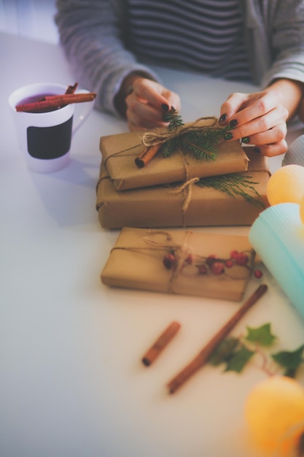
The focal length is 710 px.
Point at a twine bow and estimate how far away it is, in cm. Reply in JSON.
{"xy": [174, 133], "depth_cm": 86.1}
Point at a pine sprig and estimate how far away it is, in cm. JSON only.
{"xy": [233, 186], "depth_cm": 83.4}
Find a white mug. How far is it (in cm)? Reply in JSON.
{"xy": [47, 128], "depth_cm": 88.7}
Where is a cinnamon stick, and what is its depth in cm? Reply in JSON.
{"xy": [214, 342], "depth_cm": 71.3}
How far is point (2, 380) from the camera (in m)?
0.695
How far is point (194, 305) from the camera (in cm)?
75.5
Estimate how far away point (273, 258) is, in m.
0.744
